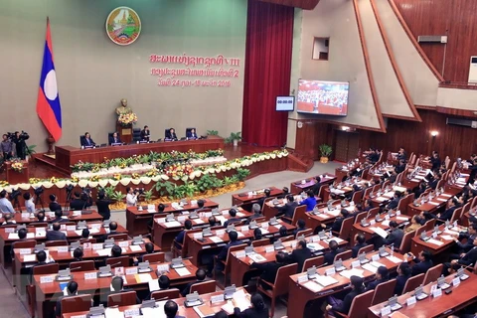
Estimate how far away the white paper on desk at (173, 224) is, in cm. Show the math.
Opposite edges: (164, 224), (180, 223)
True size ~ 31.8 cm
Size in the image = sqrt((180 - 164)**2 + (224 - 223)**2) = 16 px
Focal length ~ 520 px
Depth = focal length * true size / size in the image = 520 * 31.8 / 16 = 1033.5 cm
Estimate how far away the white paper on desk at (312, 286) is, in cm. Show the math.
Opposite edges: (305, 282), (320, 290)
True size ~ 23.3 cm
Size in the image = sqrt((320 - 305)**2 + (290 - 282)**2) = 17 px
Depth = focal length * true size / size in the image = 520 * 23.3 / 17 = 712.7 cm
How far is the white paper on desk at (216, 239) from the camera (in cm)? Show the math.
Opposite edges: (209, 239), (222, 239)
True size ~ 22.0 cm
Size in the image = 222 - 209 = 13 px
Depth = focal length * true size / size in the image = 520 * 22.0 / 13 = 880.0 cm
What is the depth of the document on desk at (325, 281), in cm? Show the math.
Opposite edges: (313, 280), (337, 282)
True size ~ 33.8 cm
Size in the image = sqrt((337 - 313)**2 + (282 - 280)**2) = 24 px
Depth = focal length * true size / size in the image = 520 * 33.8 / 24 = 732.3 cm
